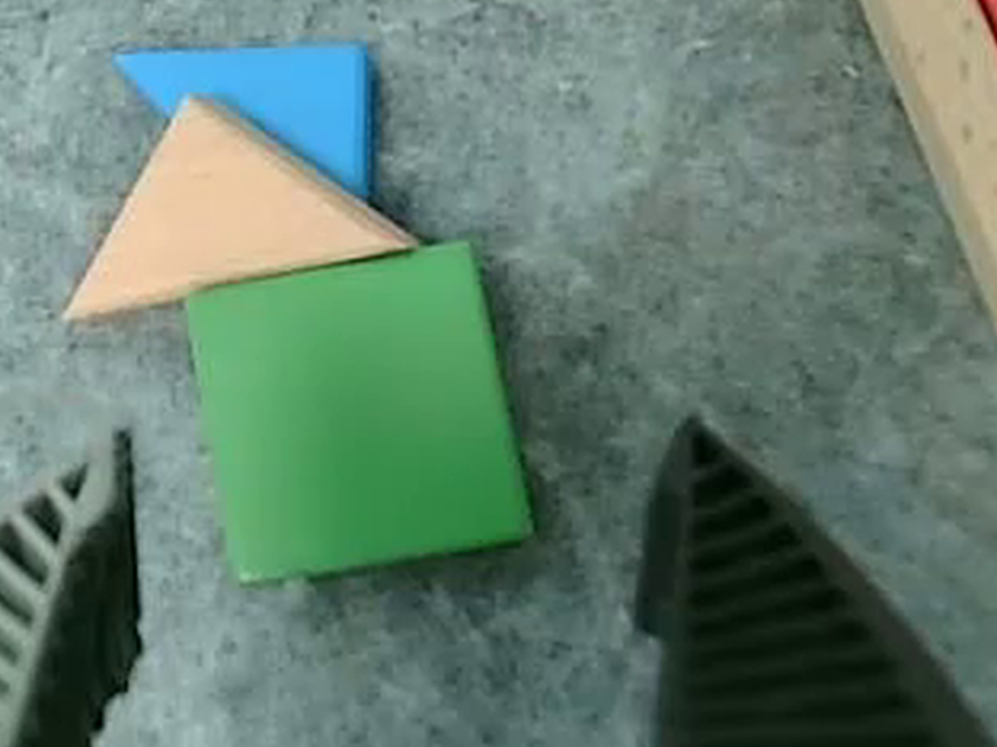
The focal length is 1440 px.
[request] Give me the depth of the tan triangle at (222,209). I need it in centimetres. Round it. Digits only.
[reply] 16
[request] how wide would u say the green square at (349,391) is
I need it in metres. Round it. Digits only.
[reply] 0.03
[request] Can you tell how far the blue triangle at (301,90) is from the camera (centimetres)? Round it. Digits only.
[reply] 17
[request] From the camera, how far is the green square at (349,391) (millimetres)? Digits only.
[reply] 152
